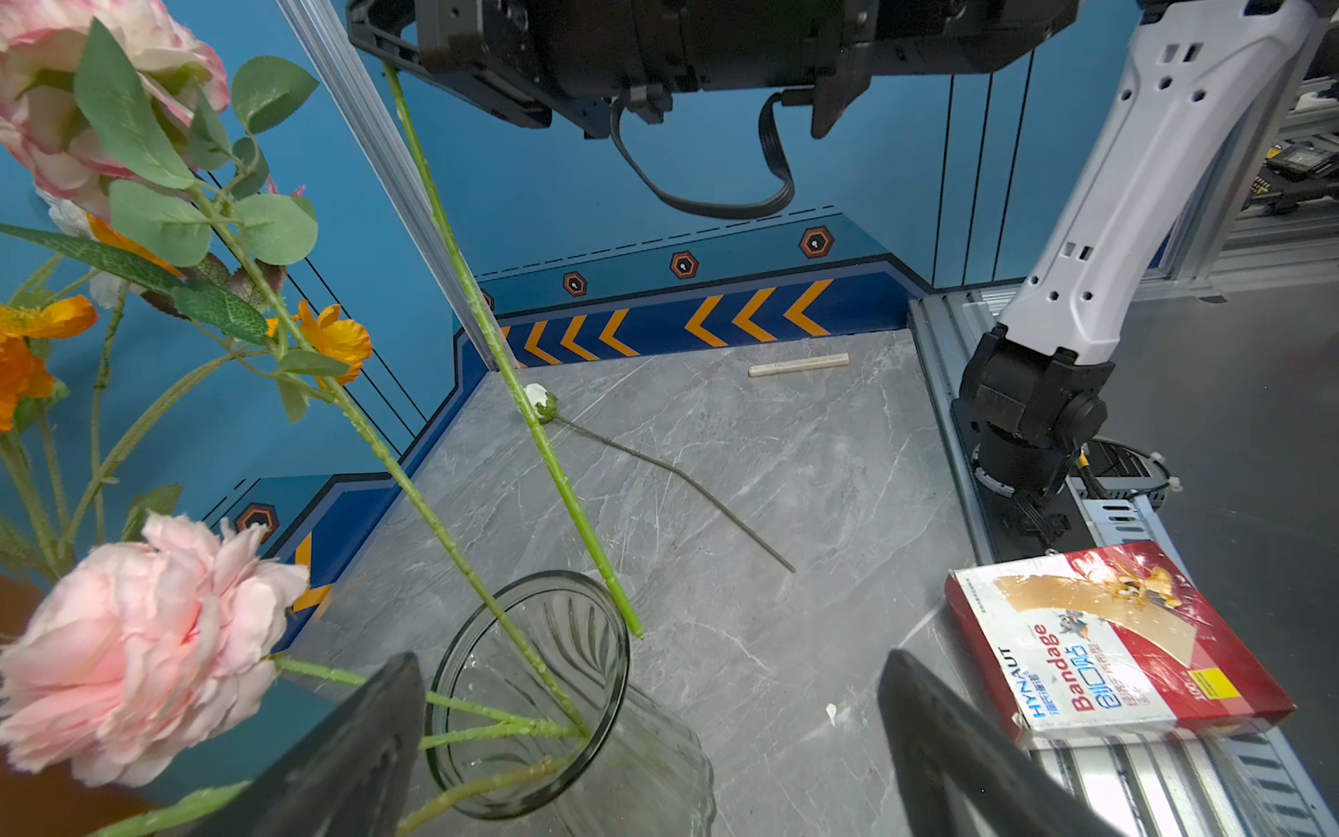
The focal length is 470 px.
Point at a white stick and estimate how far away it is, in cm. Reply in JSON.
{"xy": [825, 361], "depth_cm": 63.7}
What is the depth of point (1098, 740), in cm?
29.0
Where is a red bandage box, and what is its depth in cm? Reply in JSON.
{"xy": [1104, 649], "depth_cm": 30.1}
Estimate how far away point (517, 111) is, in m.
0.189
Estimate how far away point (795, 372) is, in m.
0.645
